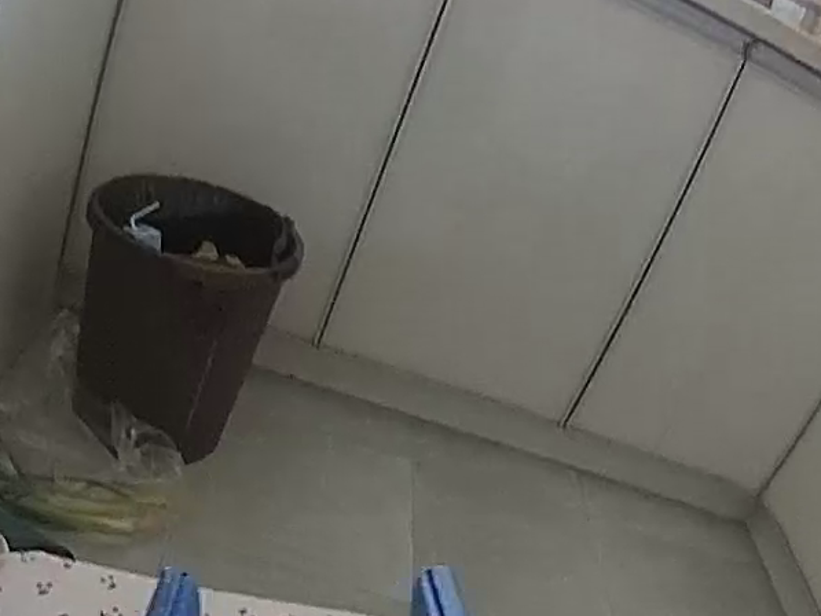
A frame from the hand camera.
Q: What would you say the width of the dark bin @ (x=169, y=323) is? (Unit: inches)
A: 8.4
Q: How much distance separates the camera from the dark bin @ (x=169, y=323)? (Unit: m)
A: 0.925
